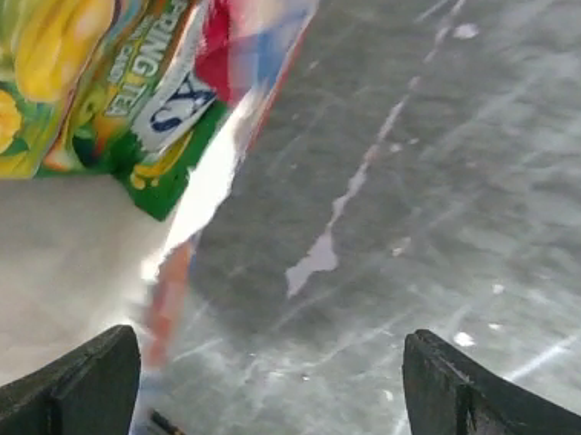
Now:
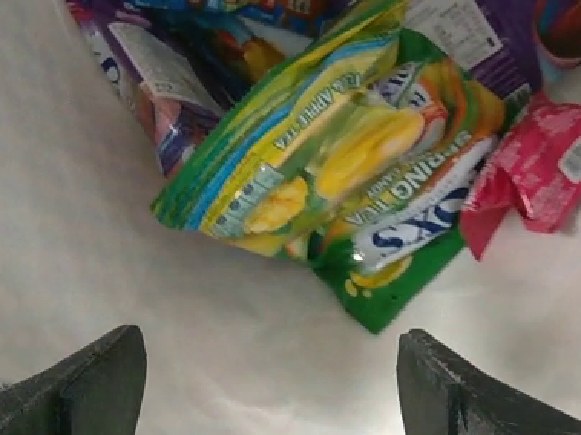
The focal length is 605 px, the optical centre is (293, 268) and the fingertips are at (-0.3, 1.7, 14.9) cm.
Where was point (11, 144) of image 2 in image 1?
out of view
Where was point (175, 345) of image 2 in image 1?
out of view
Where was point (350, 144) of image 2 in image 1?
[32, 35]
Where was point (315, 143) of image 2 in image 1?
out of view
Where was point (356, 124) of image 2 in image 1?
[19, 12]
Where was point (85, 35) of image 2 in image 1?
out of view
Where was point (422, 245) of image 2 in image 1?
[199, 117]
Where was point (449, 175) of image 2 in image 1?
[190, 34]
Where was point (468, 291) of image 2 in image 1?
[242, 143]
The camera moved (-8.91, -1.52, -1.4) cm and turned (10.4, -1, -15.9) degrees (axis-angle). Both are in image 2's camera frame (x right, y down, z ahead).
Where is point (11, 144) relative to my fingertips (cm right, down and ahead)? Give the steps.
In image 1: out of view, so can't triangulate
Estimated depth ≈ 23.4 cm
Right of the camera = (x - centre x) · depth / focal length = (11 - 293) · 23.4 / 605 = -10.9 cm
Down from the camera = (y - centre y) · depth / focal length = (144 - 268) · 23.4 / 605 = -4.8 cm
Offset = (right, down, depth) - fingertips = (-10.9, -4.8, 23.4) - (-0.3, 1.7, 14.9) = (-10.6, -6.5, 8.5) cm
Between the fingers? no
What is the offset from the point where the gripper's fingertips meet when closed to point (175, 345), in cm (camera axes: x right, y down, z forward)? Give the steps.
In image 1: out of view, so can't triangulate
Estimated depth ≈ 26.4 cm
Right of the camera = (x - centre x) · depth / focal length = (175 - 293) · 26.4 / 605 = -5.1 cm
Down from the camera = (y - centre y) · depth / focal length = (345 - 268) · 26.4 / 605 = 3.4 cm
Offset = (right, down, depth) - fingertips = (-5.1, 3.4, 26.4) - (-0.3, 1.7, 14.9) = (-4.8, 1.7, 11.5) cm
Between the fingers? no
